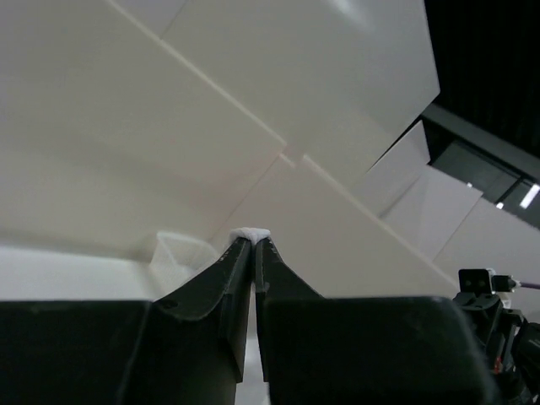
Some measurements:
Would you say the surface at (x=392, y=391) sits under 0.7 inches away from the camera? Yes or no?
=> no
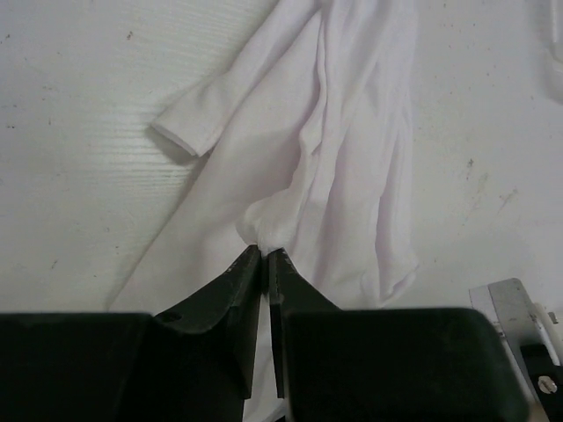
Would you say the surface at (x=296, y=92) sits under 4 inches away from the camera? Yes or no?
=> no
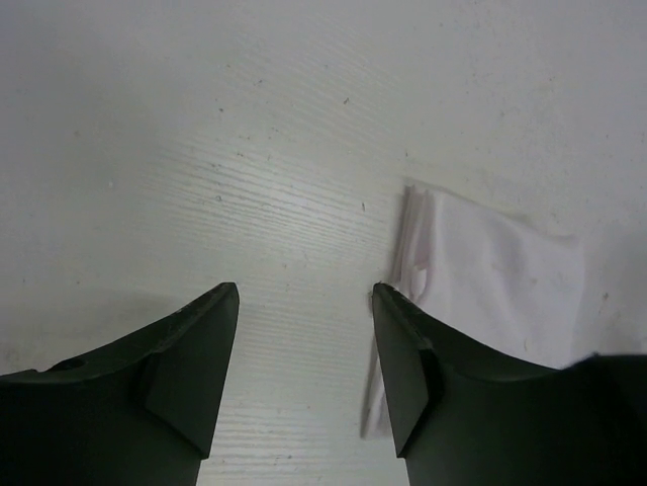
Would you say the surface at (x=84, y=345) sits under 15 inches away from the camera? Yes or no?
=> yes
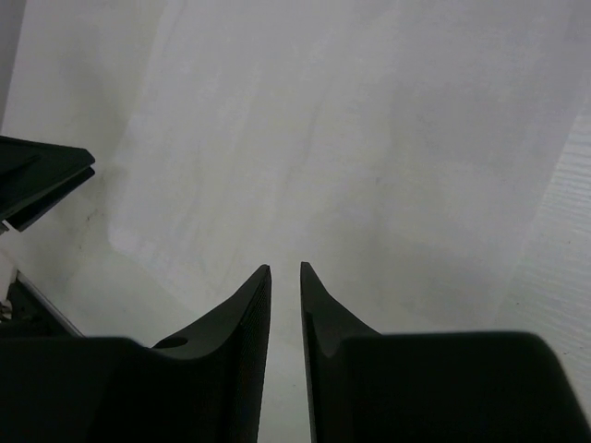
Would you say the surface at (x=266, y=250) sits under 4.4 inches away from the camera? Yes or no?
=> no
